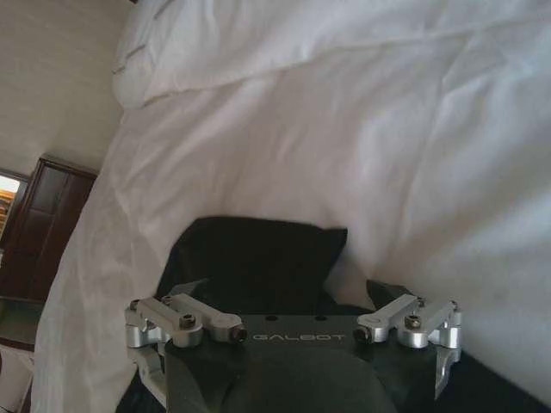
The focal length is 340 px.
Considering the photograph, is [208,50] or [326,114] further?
[208,50]

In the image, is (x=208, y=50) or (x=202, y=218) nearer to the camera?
(x=202, y=218)

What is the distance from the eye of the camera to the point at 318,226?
9.77 inches

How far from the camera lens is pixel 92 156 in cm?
312.2

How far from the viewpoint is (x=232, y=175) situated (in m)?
0.38

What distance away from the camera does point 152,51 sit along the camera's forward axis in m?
0.66

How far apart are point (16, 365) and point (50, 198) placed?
1.67 meters

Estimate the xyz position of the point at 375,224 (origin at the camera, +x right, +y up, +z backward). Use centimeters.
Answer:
(6.5, -1.0, -21.2)

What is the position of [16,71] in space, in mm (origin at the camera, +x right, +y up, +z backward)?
(-2074, 1117, -2720)

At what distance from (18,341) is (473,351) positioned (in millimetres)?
3205

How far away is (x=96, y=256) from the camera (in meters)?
0.83

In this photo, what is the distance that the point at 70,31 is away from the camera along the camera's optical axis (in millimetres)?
2840

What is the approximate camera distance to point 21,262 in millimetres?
2620

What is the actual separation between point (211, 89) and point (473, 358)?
48.1 cm

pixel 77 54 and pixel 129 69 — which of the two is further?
pixel 77 54

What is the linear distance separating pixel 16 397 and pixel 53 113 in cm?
261.3

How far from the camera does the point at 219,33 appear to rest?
0.42 meters

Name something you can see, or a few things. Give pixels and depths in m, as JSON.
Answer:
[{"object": "black sleeve", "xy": [258, 254], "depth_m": 0.279}]
